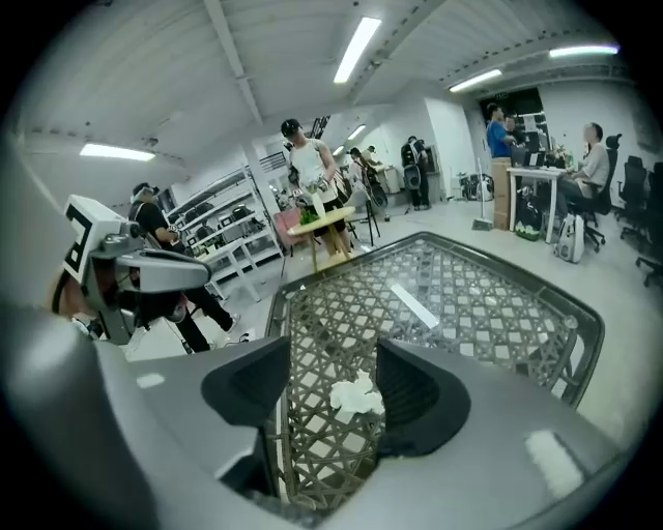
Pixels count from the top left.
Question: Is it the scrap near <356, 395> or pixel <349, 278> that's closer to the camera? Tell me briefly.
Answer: That would be the scrap near <356, 395>.

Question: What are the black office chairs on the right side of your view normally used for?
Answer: They are used for sitting on, usually while working at a desk.

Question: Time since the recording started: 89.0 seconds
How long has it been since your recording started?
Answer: 89.0 seconds

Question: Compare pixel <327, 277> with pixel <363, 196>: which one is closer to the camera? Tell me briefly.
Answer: Pixel <327, 277>, by the look of it.

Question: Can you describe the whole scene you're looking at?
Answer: I'm in a bright, white-walled workspace with strip lights on the ceiling, and several people are standing or sitting around the room. In front of me is a dark lattice-patterned surface with a raised rim, holding a crumpled white piece and a flat white strip. Farther back there are shelves, a small round-edged table, a white desk and some black office chairs.

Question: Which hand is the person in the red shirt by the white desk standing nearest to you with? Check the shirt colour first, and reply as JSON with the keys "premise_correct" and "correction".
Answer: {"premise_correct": false, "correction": "The person standing by the white desk is wearing a blue shirt, not a red one."}

